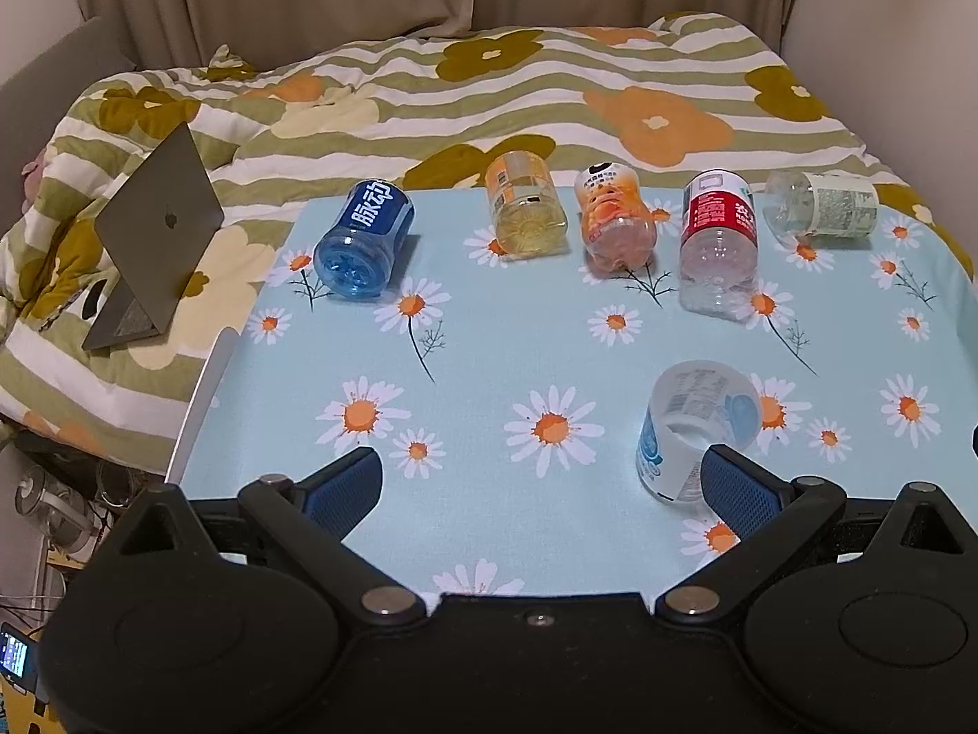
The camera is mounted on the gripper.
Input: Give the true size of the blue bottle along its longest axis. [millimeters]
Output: 103 millimetres.
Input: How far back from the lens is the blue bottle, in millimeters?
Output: 373 millimetres.
